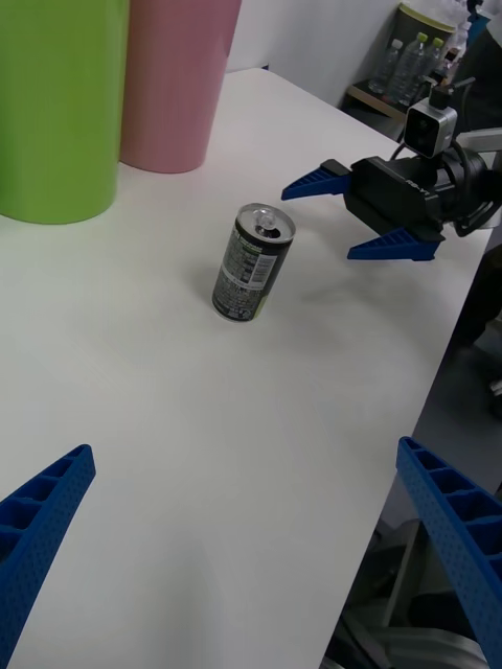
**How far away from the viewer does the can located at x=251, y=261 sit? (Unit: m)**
0.349

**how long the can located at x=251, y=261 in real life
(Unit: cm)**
11.2

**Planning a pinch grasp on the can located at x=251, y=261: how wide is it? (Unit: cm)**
5.1

